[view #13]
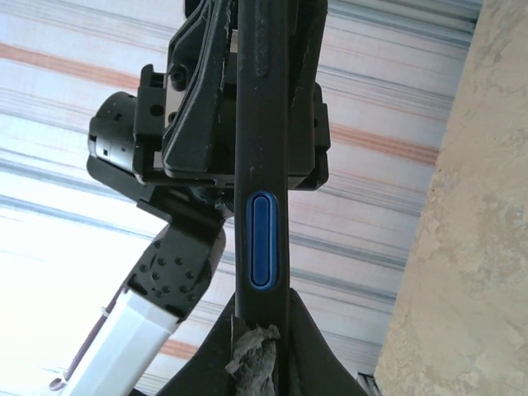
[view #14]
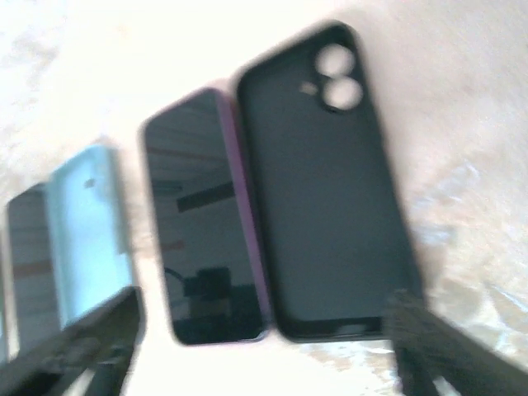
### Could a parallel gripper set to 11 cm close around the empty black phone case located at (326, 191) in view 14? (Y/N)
Y

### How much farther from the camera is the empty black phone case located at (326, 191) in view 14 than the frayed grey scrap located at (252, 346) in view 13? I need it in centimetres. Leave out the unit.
9.7

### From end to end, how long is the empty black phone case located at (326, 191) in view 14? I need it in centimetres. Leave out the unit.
15.5

